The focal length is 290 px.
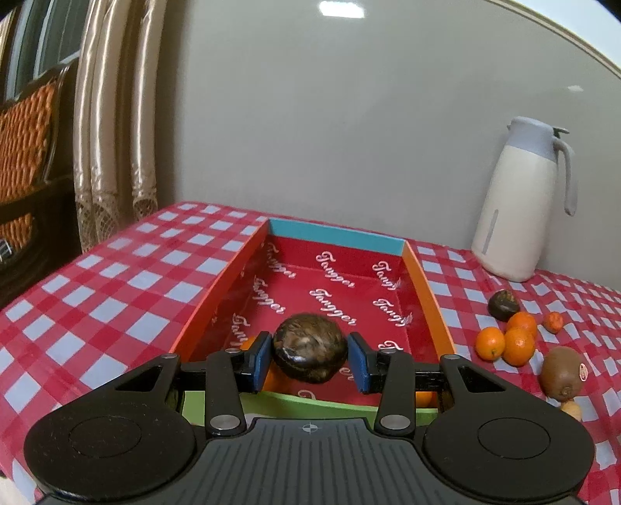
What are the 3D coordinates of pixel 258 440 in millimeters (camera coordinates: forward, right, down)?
(55, -11, 37)

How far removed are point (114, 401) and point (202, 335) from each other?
0.113 m

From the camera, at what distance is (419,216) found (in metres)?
0.501

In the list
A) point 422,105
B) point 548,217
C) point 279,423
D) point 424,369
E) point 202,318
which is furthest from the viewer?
point 422,105

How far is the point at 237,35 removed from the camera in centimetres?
41.8

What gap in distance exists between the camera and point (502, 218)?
1.188 ft

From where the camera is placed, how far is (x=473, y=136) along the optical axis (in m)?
0.415

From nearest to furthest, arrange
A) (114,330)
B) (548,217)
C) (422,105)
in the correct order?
(114,330)
(548,217)
(422,105)

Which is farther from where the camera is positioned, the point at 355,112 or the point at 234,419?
the point at 355,112

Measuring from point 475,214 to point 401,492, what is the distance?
0.542 metres

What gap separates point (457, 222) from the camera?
0.488 m

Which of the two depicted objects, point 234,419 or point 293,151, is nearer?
point 234,419

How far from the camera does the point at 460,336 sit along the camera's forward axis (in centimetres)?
25.9

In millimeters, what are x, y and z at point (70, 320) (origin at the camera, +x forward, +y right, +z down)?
(202, -225, 49)

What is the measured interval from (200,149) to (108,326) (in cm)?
44.6

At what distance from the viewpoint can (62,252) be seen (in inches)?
20.00

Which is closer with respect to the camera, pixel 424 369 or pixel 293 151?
pixel 424 369

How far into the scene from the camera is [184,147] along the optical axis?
0.542 meters

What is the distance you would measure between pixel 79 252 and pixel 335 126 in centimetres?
64.4

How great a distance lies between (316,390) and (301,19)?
575 mm

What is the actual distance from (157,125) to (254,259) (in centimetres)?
47.6

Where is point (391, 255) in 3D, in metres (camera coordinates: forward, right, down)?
(0.323, 0.093, -0.016)

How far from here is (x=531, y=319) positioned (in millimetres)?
236
